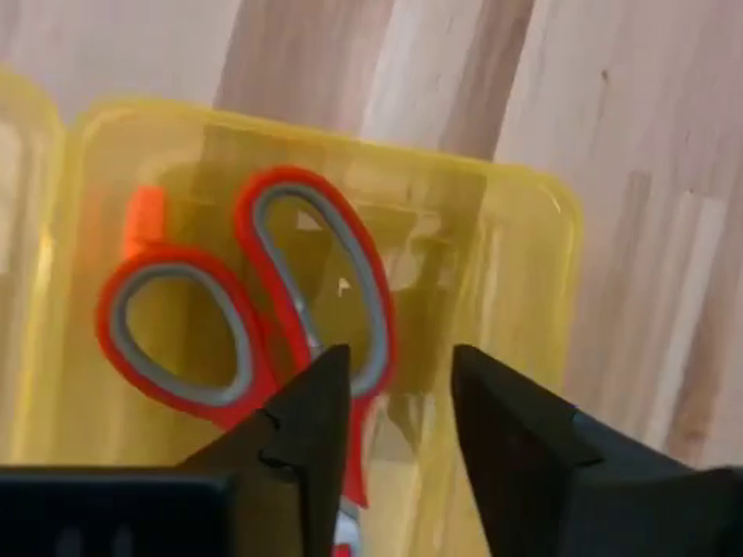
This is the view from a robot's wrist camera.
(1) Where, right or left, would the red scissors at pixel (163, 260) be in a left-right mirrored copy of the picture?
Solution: right
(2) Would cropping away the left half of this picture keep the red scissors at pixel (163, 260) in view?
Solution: no
